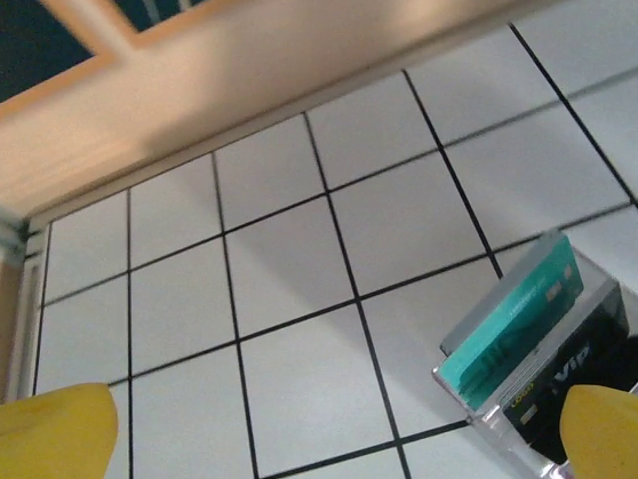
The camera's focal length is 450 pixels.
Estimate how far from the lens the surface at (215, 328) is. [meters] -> approximately 0.363 m
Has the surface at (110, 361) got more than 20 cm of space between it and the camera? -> yep
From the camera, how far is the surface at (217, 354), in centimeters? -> approximately 35.2 cm
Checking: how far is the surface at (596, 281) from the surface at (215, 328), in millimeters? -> approximately 268 mm
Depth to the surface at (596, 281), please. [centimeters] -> approximately 24.0 cm
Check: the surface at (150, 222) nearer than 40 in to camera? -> yep
